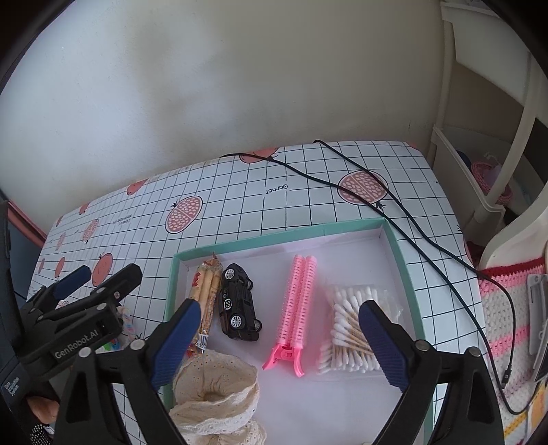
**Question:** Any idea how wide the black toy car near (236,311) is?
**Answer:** The black toy car near (236,311) has a width of 3.2 cm.

